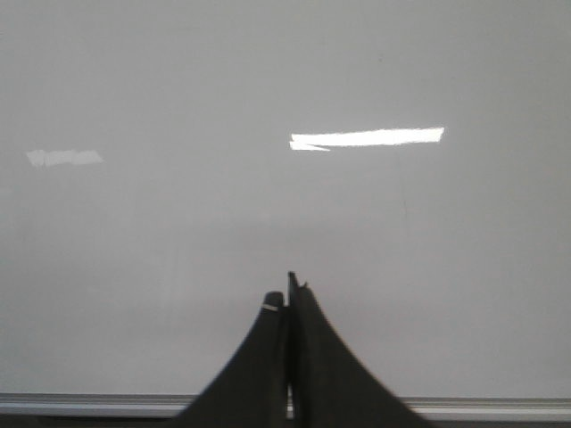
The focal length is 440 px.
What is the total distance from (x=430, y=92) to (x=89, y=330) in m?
0.342

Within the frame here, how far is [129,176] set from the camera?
36.6cm

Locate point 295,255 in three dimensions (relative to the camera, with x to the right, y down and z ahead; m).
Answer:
(0.011, 0.042, 0.359)

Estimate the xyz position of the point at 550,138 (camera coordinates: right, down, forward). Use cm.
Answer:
(20.3, -4.9, 33.5)

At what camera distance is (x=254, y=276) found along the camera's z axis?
0.363m

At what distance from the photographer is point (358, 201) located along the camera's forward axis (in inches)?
13.80

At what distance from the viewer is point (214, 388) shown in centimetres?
7.2

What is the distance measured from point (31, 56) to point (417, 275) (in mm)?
364

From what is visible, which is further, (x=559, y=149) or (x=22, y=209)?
(x=22, y=209)

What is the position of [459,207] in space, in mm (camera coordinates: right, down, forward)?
(138, 3, 345)

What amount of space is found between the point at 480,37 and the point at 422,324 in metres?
0.226

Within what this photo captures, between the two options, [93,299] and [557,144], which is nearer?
[557,144]

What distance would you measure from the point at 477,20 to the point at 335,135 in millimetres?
134

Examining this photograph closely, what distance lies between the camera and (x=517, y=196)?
13.41 inches

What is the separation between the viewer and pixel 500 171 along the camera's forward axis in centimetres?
34.0

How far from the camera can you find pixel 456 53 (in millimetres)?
336

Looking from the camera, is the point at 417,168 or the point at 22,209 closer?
the point at 417,168

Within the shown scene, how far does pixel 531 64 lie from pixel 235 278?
28.3cm

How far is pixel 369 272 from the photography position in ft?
1.165

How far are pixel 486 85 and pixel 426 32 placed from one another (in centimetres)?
6.1

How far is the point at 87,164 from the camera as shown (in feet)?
1.209
